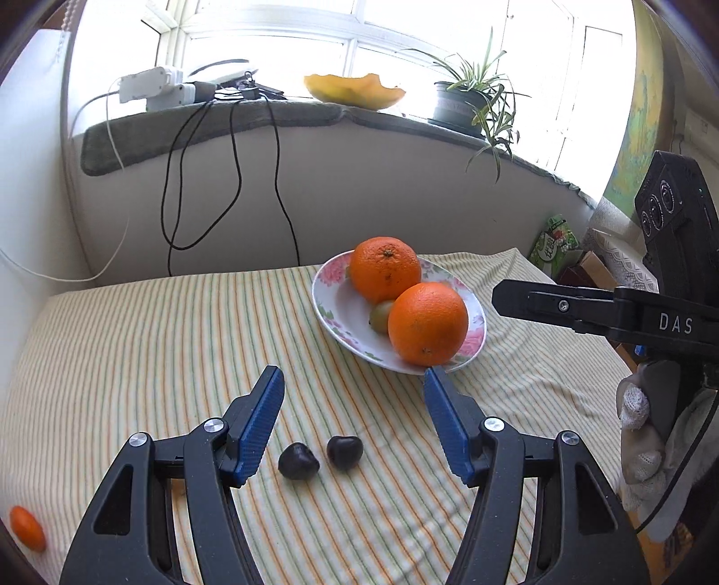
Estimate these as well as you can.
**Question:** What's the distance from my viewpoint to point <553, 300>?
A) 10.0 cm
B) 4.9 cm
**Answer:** A) 10.0 cm

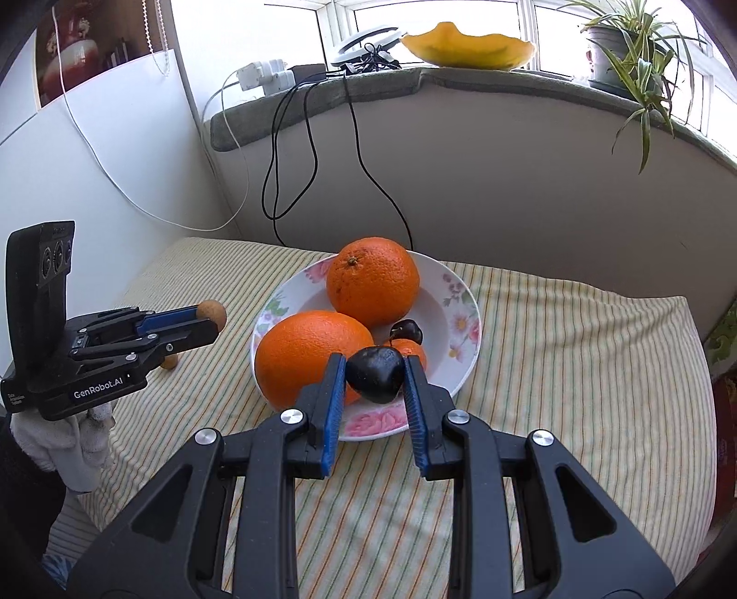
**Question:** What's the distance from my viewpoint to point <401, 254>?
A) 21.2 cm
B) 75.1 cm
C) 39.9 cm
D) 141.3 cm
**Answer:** A) 21.2 cm

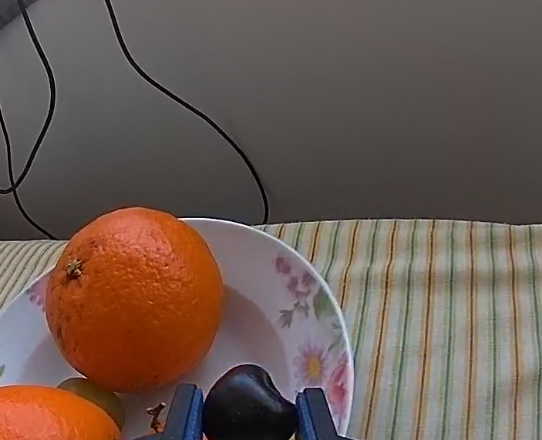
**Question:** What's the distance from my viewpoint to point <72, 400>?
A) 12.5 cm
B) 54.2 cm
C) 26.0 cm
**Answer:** A) 12.5 cm

